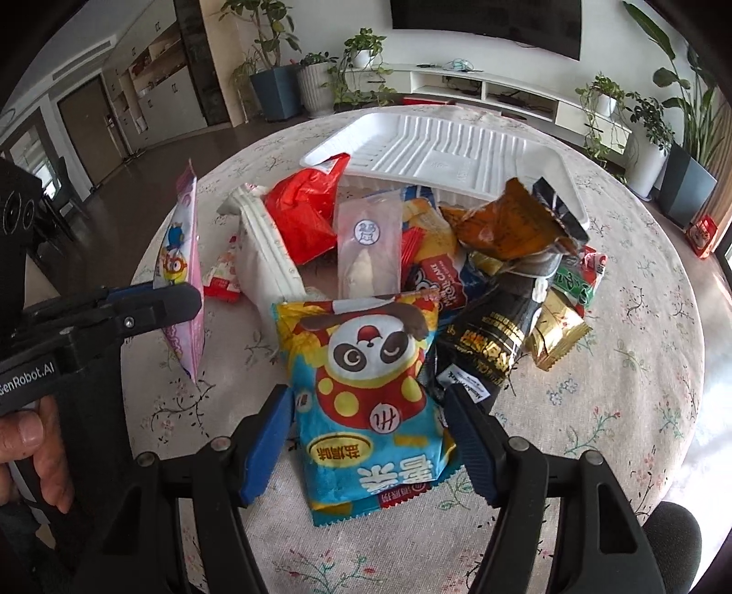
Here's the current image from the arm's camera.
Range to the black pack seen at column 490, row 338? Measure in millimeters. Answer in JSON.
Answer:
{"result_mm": 111}
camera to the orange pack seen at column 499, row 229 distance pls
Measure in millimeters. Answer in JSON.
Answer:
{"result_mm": 109}
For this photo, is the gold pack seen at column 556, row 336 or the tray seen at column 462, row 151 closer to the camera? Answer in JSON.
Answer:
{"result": "gold pack"}
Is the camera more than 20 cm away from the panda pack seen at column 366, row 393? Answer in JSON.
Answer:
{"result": false}
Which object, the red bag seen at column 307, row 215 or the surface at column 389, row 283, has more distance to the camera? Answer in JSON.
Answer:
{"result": "red bag seen at column 307, row 215"}
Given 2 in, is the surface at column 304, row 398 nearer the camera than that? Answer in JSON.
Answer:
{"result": false}
